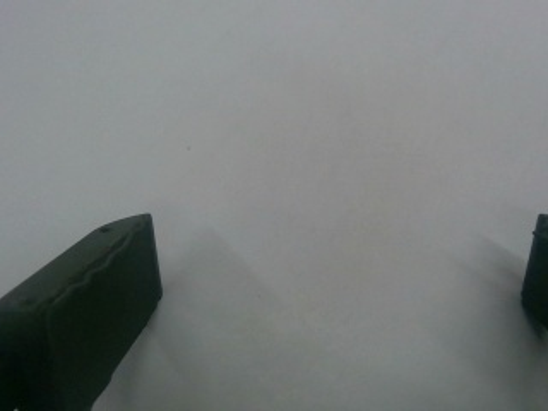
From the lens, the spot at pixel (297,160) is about 113 millimeters away.
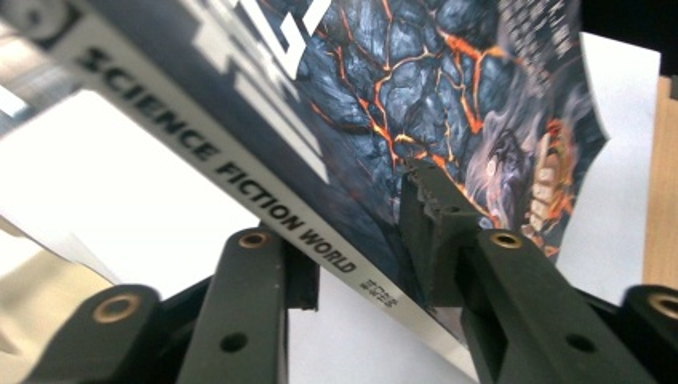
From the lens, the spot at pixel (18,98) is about 1332 millimeters away.
